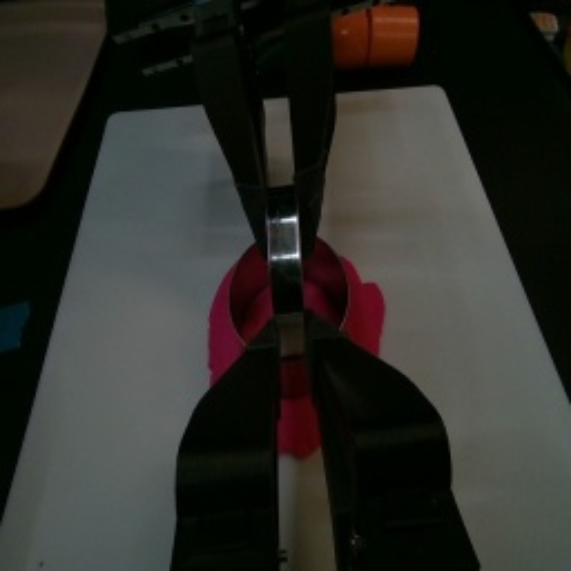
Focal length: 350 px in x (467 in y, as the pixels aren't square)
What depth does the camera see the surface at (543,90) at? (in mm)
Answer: 283mm, roughly.
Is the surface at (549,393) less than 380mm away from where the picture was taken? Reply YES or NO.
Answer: YES
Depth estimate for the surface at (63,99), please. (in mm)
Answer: Roughly 274mm.
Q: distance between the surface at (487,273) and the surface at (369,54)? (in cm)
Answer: About 16.9cm.
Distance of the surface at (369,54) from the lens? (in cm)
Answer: 28.9cm, roughly.
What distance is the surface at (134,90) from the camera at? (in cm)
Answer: The camera is 28.8cm from the surface at (134,90).
